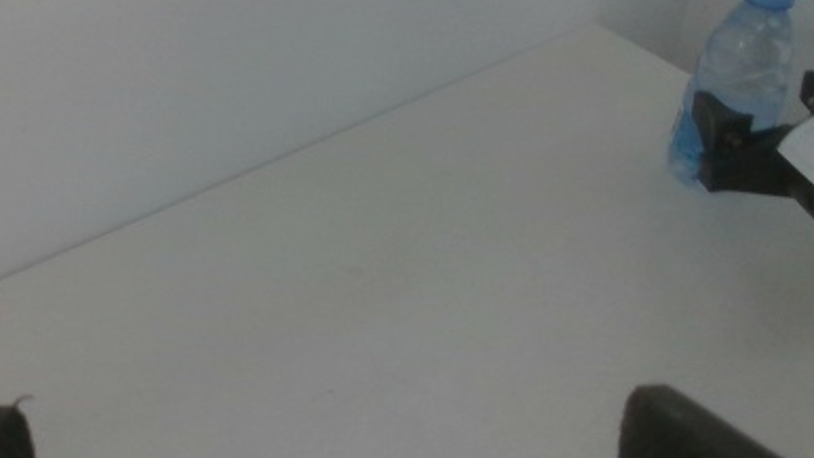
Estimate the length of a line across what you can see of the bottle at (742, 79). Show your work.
Actual size ≈ 6.1 cm
Edges: (699, 62), (785, 97)
Size in pixels = √((785 − 699)² + (97 − 62)²) = 93 px
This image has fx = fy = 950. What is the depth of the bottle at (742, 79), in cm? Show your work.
Distance = focal length × actual size / size in pixels = 950 × 6.1 / 93 = 62.3 cm
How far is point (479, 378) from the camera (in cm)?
58.4
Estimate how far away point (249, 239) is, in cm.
68.1
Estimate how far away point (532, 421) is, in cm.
56.0
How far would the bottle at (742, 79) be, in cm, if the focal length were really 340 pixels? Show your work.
Distance = focal length × actual size / size in pixels = 340 × 6.1 / 93 = 22.3 cm
